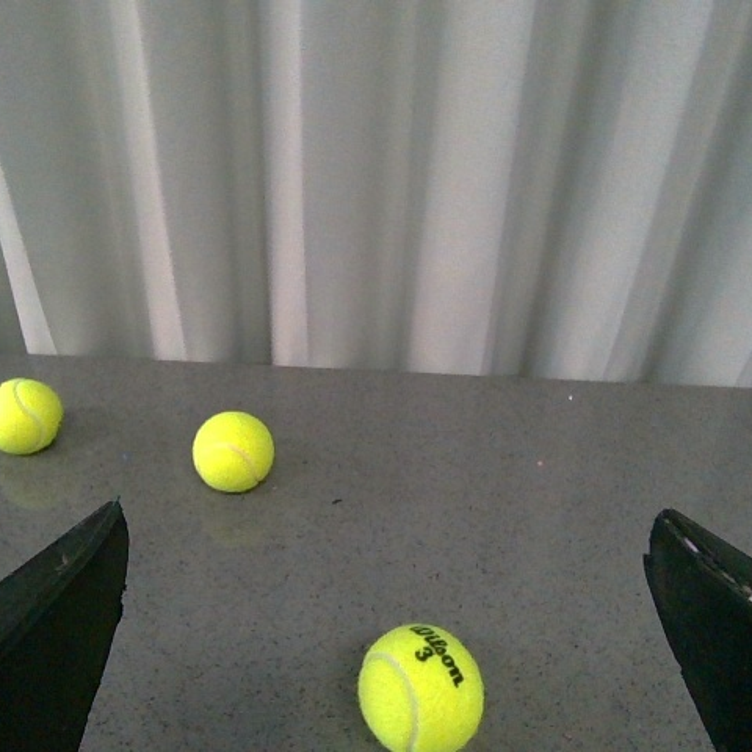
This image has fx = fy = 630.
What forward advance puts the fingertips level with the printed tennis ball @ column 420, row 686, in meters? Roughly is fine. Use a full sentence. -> The forward distance from the fingertips along the gripper's axis to the printed tennis ball @ column 420, row 686 is 0.11 m.
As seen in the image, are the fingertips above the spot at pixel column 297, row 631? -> Yes.
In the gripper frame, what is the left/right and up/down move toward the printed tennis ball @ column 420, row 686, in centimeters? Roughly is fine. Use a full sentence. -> In the gripper's frame, pointing the fingers straight at the printed tennis ball @ column 420, row 686 calls for a shift of 4 cm right and 21 cm down.
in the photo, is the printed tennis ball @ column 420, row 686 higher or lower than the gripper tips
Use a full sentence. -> In the photo, the printed tennis ball @ column 420, row 686 appears lower than the gripper tips.
